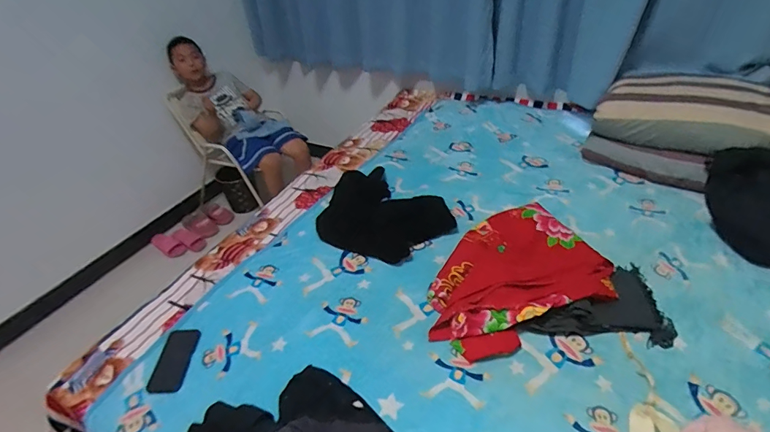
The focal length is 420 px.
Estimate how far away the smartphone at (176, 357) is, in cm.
103.5
